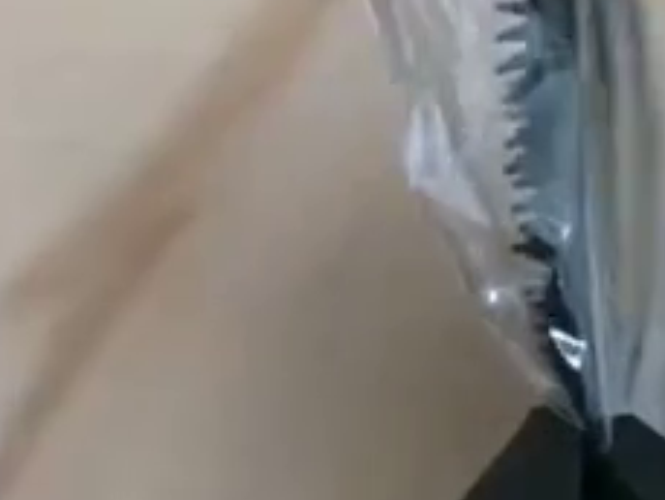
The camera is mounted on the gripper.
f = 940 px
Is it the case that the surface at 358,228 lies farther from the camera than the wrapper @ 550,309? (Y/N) Y
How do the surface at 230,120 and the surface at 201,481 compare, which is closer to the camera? The surface at 201,481, by the look of it.
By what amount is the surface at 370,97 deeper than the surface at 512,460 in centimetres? I'd say 8.4 centimeters.
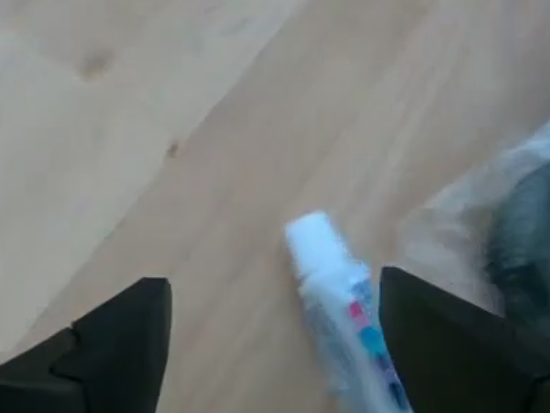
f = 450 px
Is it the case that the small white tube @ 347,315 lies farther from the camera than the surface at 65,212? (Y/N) N
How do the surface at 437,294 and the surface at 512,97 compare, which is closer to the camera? The surface at 437,294, by the look of it.
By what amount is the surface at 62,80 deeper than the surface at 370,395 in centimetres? I'd say 4.1 centimeters.
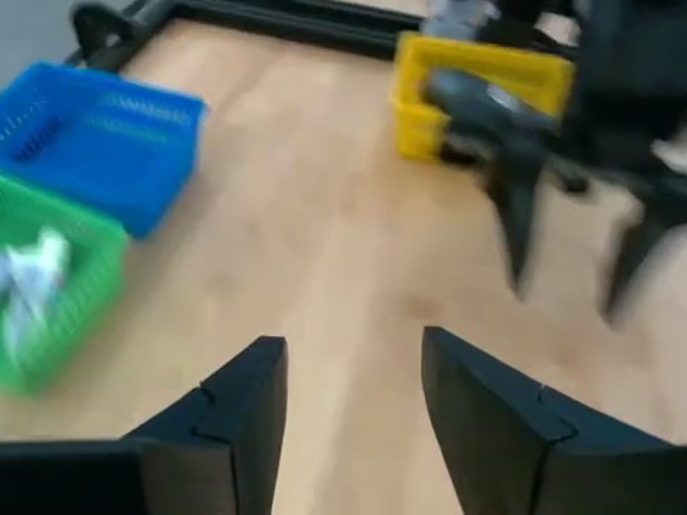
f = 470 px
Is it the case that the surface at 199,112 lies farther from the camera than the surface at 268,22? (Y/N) N
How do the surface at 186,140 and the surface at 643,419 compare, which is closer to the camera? The surface at 643,419, by the look of it.
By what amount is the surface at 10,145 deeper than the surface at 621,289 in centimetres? I'd say 9.4 centimeters.
